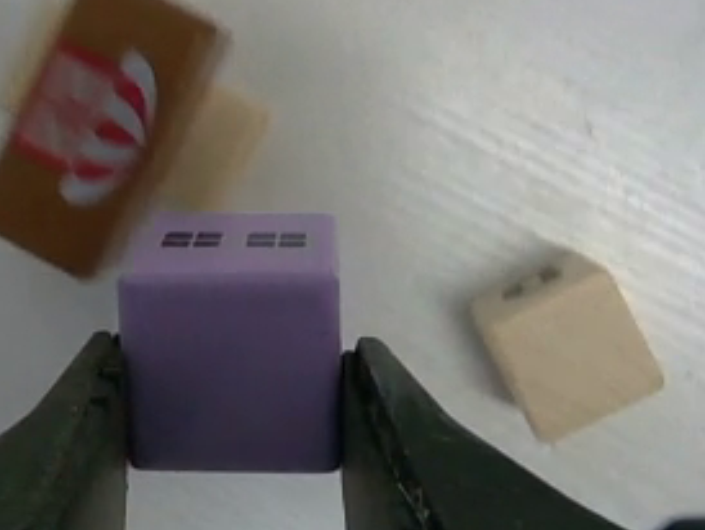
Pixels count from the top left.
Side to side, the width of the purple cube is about 29 millimeters.
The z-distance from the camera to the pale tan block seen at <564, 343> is 214 millimeters.
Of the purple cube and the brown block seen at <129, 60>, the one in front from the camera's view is the purple cube.
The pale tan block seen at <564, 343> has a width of 30 millimeters.
